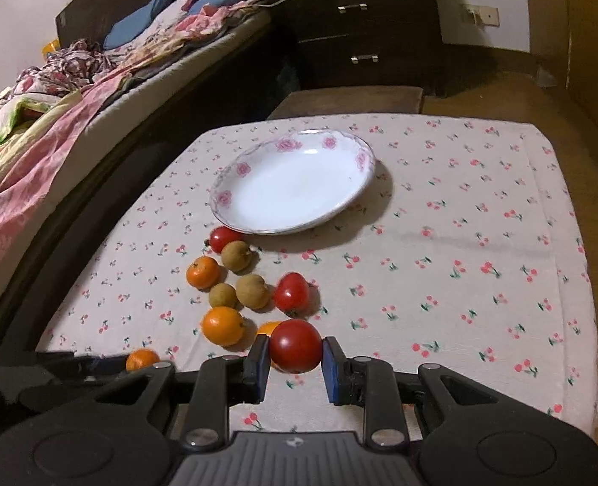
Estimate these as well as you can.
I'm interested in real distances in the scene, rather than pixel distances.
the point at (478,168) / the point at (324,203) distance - 185 mm.
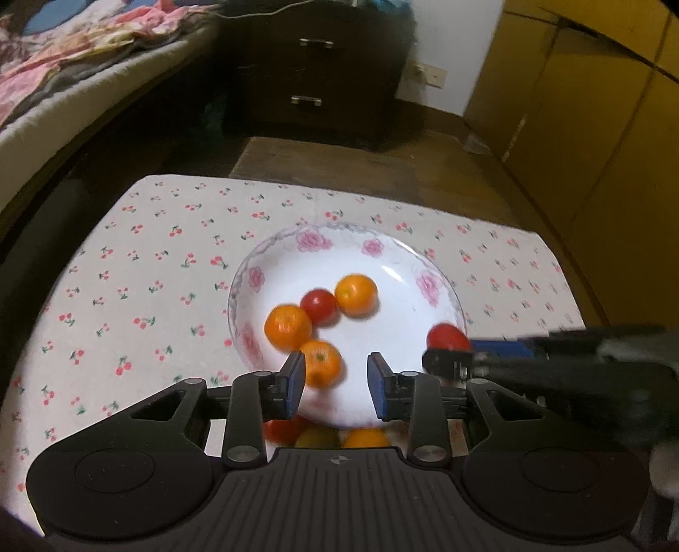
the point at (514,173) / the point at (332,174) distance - 855 mm.
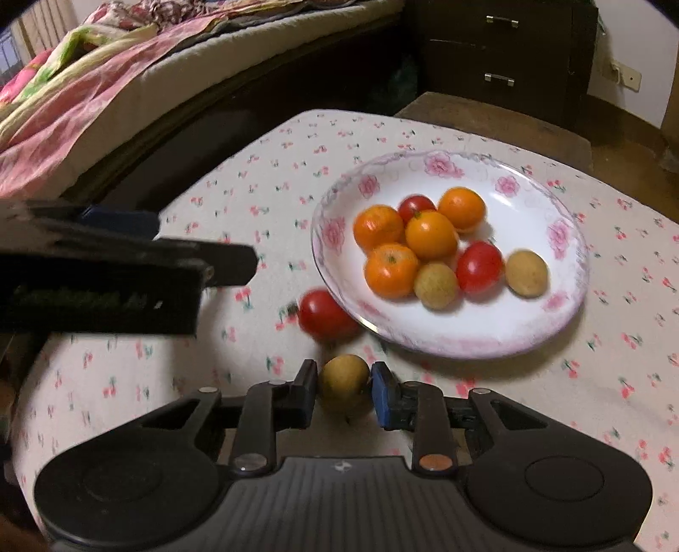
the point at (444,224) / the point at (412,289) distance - 45 mm.
